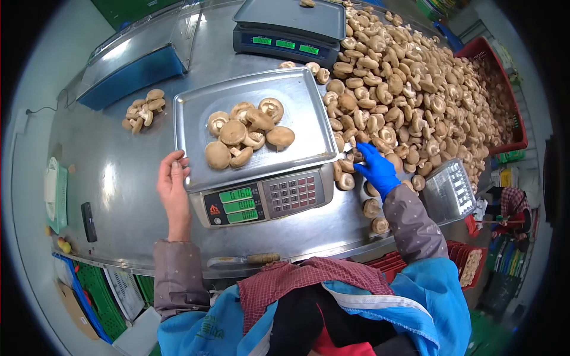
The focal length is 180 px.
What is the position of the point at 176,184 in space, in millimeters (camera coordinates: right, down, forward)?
(-168, 3, 263)

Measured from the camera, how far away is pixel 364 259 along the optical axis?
49.31 inches

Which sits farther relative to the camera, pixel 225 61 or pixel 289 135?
pixel 225 61

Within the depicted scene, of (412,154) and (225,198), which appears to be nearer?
(225,198)

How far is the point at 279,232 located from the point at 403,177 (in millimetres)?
437

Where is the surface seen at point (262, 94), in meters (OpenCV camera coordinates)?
(-0.039, -0.200, 0.380)

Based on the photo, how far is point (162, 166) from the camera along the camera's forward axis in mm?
264

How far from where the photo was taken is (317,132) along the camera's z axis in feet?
1.232

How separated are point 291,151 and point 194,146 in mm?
210

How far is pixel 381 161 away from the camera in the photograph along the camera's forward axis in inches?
14.71

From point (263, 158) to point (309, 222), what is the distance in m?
0.218

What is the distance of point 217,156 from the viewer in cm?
31.7

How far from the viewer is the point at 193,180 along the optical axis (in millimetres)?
352

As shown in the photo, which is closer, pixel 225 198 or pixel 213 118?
pixel 213 118

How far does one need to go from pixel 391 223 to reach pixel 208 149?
16.56 inches

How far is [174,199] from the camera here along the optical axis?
257mm

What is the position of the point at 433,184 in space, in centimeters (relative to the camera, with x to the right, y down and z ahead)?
(49.2, 0.9, 42.8)

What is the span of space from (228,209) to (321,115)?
0.298 meters

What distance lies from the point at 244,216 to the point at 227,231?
0.073 meters

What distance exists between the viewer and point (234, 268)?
0.433 m

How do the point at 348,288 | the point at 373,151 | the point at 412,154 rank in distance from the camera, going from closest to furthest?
the point at 348,288 < the point at 373,151 < the point at 412,154

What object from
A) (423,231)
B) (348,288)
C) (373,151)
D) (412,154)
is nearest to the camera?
(348,288)

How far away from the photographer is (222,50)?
483 millimetres
